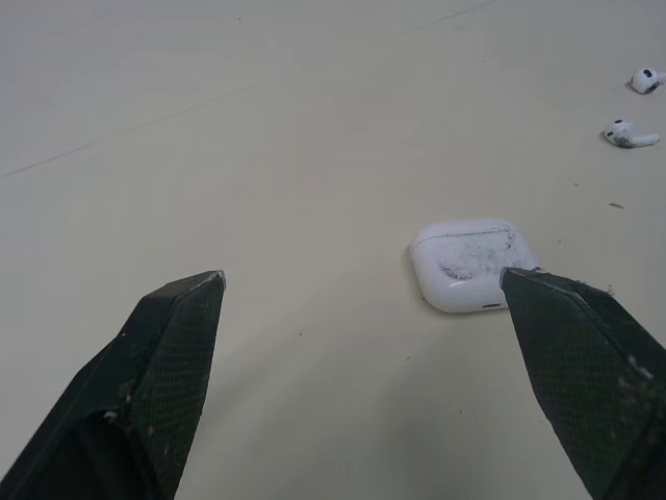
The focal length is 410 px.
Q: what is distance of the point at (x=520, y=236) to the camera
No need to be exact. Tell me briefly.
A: Somewhere near 7 inches.
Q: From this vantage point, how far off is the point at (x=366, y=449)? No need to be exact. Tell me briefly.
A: Its depth is about 5 inches.
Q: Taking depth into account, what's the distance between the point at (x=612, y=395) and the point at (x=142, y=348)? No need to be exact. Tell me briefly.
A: Approximately 3 inches.
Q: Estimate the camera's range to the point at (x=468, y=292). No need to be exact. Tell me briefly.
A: Its depth is about 6 inches.
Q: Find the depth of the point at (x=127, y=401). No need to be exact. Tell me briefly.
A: 2 inches.
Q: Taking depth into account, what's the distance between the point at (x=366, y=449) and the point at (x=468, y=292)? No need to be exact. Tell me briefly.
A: Estimated: 3 inches.
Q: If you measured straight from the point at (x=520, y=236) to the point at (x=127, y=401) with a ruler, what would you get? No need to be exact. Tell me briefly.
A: About 6 inches, straight-line.
